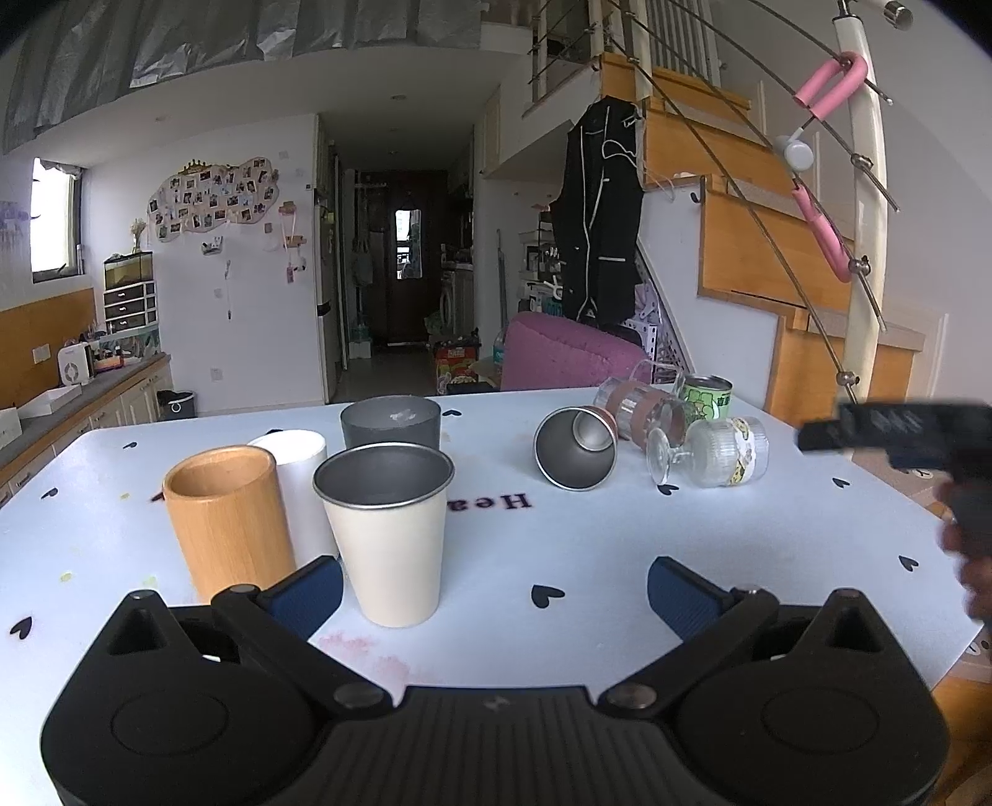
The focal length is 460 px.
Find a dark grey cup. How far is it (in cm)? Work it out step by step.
Location: (390, 423)
Edge pixels: (340, 421), (441, 422)
Size in the image = sqrt((441 - 340)**2 + (422 - 421)**2) = 101 px
Real size ~ 7.3 cm
Depth = focal length * real size / size in the image = 460 * 7.3 / 101 = 33.2 cm
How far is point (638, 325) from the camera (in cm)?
107.7
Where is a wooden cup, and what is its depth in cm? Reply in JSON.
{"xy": [225, 520], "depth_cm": 20.3}
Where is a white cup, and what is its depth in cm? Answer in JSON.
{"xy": [298, 482], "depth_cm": 28.3}
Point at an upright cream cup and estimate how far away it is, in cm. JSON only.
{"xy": [387, 534], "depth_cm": 24.0}
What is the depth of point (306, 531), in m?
0.300
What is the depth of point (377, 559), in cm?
25.0
